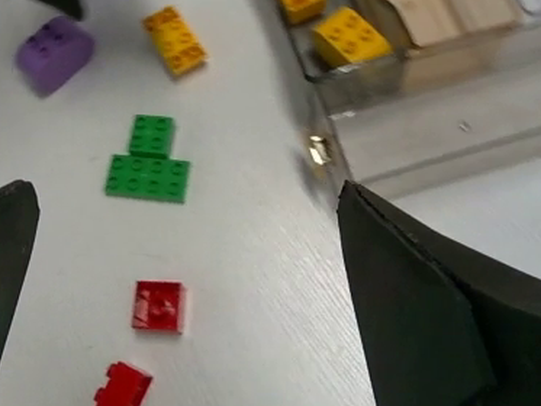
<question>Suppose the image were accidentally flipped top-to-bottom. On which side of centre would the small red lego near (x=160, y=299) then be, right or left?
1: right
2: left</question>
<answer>2: left</answer>
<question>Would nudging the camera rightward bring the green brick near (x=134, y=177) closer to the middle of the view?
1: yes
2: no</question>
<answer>2: no</answer>
